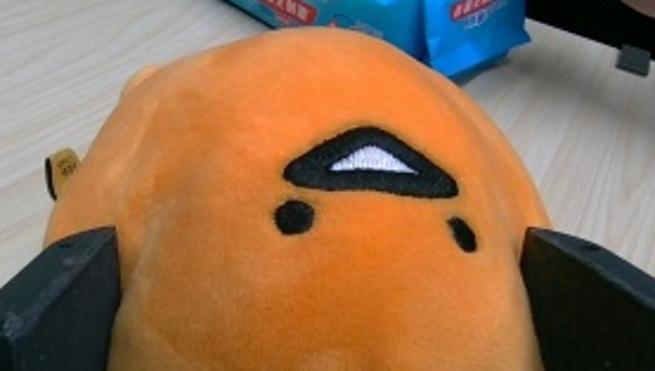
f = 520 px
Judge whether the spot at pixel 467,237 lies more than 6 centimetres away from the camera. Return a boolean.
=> true
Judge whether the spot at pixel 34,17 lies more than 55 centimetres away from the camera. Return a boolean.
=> false
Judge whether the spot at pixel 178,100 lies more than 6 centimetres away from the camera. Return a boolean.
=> true
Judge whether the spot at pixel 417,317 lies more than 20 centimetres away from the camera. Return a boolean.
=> false
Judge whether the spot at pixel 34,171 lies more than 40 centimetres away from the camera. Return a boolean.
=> false
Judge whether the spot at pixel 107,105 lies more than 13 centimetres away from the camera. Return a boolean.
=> true
